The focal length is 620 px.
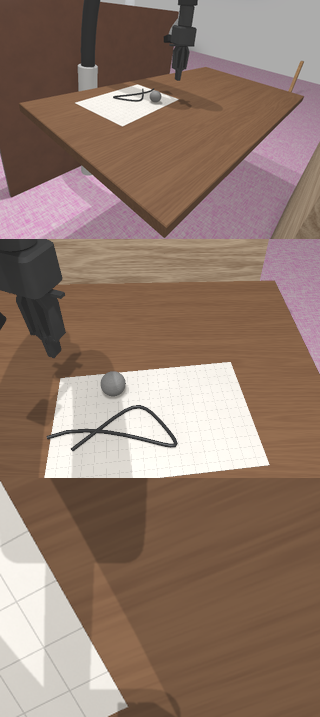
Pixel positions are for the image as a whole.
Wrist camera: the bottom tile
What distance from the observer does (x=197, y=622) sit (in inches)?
8.19

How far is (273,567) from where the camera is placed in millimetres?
207

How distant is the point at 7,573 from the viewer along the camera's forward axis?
0.194 metres

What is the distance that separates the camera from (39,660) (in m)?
0.203

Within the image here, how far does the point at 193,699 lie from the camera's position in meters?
0.215
